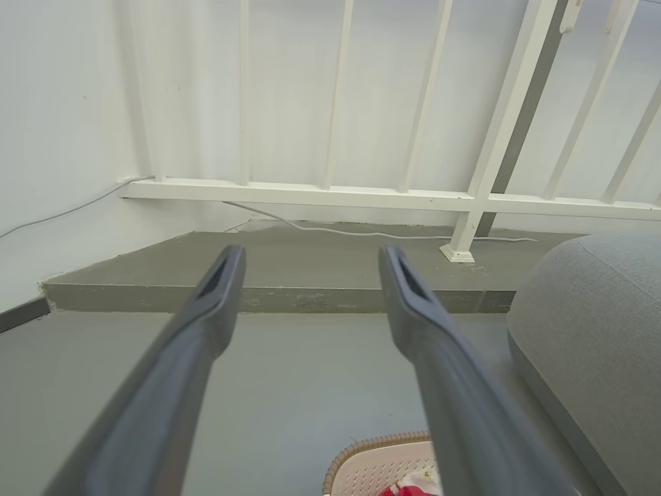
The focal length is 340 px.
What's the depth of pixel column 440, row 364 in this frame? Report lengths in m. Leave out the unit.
0.08
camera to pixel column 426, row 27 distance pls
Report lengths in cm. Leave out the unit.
83
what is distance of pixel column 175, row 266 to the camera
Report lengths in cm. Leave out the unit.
76
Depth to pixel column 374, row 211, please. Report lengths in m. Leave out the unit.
1.05
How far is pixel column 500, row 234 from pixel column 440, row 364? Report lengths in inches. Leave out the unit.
46
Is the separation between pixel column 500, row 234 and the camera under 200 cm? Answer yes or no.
yes
